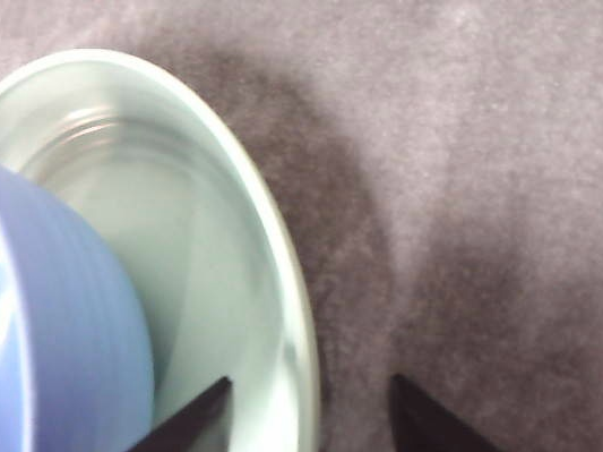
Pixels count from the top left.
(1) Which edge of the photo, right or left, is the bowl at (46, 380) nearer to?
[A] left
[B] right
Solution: [A]
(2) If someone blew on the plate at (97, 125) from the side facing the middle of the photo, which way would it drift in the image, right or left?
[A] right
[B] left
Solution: [B]
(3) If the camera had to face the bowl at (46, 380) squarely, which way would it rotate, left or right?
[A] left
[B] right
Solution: [A]
